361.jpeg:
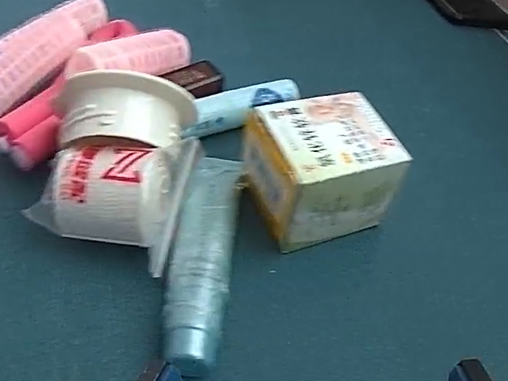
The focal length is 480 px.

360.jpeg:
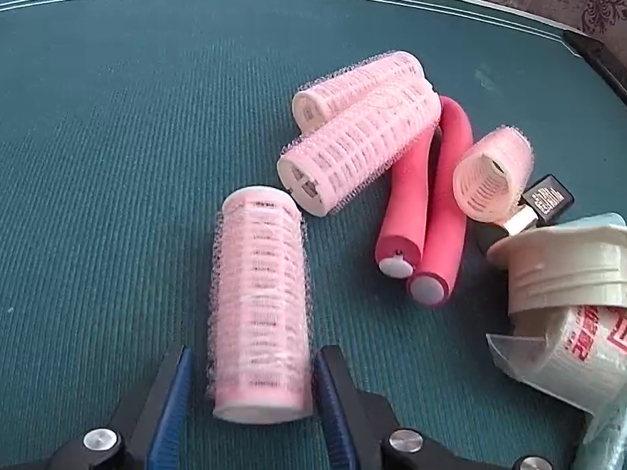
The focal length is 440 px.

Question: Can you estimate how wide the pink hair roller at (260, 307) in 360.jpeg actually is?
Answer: 2.9 centimeters

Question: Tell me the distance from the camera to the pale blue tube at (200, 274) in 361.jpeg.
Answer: 17.6 centimeters

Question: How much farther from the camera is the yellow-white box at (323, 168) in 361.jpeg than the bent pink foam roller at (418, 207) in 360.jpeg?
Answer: 3.2 centimeters

